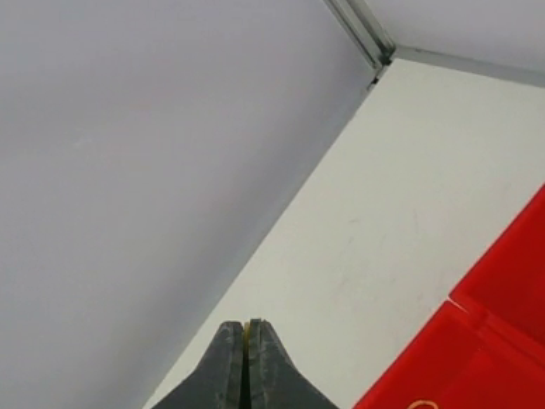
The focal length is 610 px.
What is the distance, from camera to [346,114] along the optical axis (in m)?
0.827

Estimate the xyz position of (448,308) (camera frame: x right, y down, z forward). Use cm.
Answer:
(13.8, 8.2, 47.3)

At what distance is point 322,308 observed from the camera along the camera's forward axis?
0.644 m

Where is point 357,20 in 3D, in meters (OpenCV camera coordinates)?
(0.105, -0.231, 0.785)

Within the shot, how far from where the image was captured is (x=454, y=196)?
2.042 feet

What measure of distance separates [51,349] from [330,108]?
47.3cm

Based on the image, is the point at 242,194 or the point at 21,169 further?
the point at 242,194

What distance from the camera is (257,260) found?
2.432 feet

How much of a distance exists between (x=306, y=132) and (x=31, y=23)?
0.370 m

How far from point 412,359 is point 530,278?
5.09 inches

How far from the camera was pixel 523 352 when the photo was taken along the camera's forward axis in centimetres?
42.3

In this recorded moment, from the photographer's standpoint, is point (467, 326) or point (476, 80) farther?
point (476, 80)

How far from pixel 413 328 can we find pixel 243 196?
1.004 ft

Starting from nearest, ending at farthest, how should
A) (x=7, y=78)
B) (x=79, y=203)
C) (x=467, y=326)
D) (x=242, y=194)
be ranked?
1. (x=467, y=326)
2. (x=7, y=78)
3. (x=79, y=203)
4. (x=242, y=194)

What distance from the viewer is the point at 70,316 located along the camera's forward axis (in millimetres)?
697

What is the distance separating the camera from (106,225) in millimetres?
688

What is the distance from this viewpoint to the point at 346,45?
0.808 meters

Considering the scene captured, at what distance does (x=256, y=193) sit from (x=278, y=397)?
0.709 metres

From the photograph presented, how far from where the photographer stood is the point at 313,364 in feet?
2.012

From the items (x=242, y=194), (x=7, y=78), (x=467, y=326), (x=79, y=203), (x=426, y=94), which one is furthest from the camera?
(x=242, y=194)

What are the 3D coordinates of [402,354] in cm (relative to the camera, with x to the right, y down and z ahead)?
(10.2, 11.9, 47.3)

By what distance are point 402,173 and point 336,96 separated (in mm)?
195
